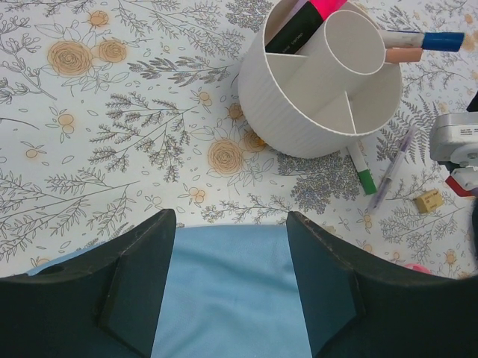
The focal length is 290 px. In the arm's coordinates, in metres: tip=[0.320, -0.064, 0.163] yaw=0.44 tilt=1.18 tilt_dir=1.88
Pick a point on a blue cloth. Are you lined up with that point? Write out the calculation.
Blue cloth: at (231, 306)
Where the gripper would land if it went straight down: (188, 238)
Error right in the image ≈ 0.043 m
Error up in the image ≈ -0.058 m
Image right, in the arm's axes = (cos(yaw), sin(yaw)) = (cos(0.44), sin(0.44)) = (0.905, 0.426)
Image up, in the arm's axes = (-sin(yaw), cos(yaw)) = (-0.426, 0.905)
Move = error right * image right + error up * image up = 0.043 * (0.905, 0.426) + (-0.058) * (-0.426, 0.905) = (0.064, -0.034) m
Target = tip + move = (0.320, -0.064) + (0.064, -0.034) = (0.384, -0.098) m
Distance to move = sqrt(0.064^2 + (-0.034)^2) = 0.072 m
Lined up (within 0.02 m)? 0.072 >= 0.02, so no
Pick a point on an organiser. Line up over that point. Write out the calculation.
Organiser: at (312, 101)
Where the gripper would land if it went straight down: (188, 238)
Error right in the image ≈ 0.104 m
Error up in the image ≈ 0.130 m
Image right, in the arm's axes = (cos(yaw), sin(yaw)) = (cos(0.44), sin(0.44)) = (0.905, 0.426)
Image up, in the arm's axes = (-sin(yaw), cos(yaw)) = (-0.426, 0.905)
Move = error right * image right + error up * image up = 0.104 * (0.905, 0.426) + 0.130 * (-0.426, 0.905) = (0.039, 0.162) m
Target = tip + move = (0.320, -0.064) + (0.039, 0.162) = (0.359, 0.098) m
Distance to move = sqrt(0.039^2 + 0.162^2) = 0.167 m
Already lined up (within 0.02 m)? 0.167 >= 0.02, so no
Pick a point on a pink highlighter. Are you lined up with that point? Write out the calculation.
Pink highlighter: at (302, 25)
Where the gripper would land if it went straight down: (188, 238)
Error right in the image ≈ 0.077 m
Error up in the image ≈ 0.182 m
Image right, in the arm's axes = (cos(yaw), sin(yaw)) = (cos(0.44), sin(0.44)) = (0.905, 0.426)
Image up, in the arm's axes = (-sin(yaw), cos(yaw)) = (-0.426, 0.905)
Move = error right * image right + error up * image up = 0.077 * (0.905, 0.426) + 0.182 * (-0.426, 0.905) = (-0.008, 0.198) m
Target = tip + move = (0.320, -0.064) + (-0.008, 0.198) = (0.312, 0.134) m
Distance to move = sqrt((-0.008)^2 + 0.198^2) = 0.198 m
Lined up (within 0.02 m)? 0.198 >= 0.02, so no
